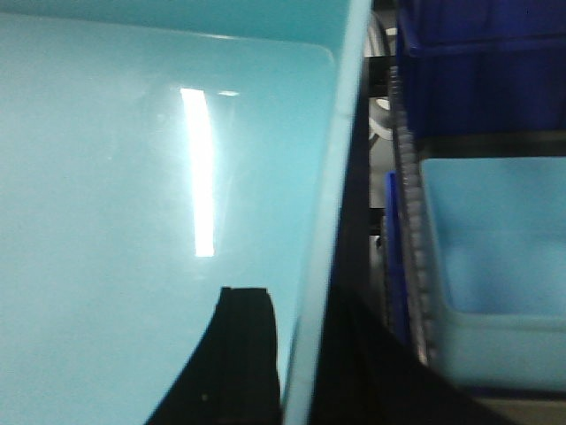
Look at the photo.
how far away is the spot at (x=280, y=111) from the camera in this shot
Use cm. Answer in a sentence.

The spot at (x=280, y=111) lies at roughly 22.0 centimeters from the camera.

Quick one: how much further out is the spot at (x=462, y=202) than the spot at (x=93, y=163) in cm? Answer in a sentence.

The difference in camera distance, the spot at (x=462, y=202) minus the spot at (x=93, y=163), is 39.9 centimeters.

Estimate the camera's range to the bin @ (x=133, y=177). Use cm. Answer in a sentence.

In camera coordinates, the bin @ (x=133, y=177) has a depth of 20.9 centimeters.

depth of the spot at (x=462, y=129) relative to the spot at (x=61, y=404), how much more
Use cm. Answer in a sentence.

Compared with the spot at (x=61, y=404), the spot at (x=462, y=129) is farther from the lens by 59.2 centimeters.

